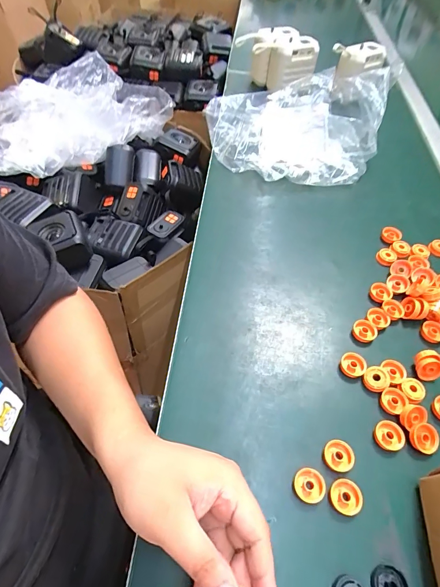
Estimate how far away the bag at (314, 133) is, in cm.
59.2
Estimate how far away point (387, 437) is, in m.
0.318
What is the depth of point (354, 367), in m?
0.357
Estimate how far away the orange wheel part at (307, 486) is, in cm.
29.3
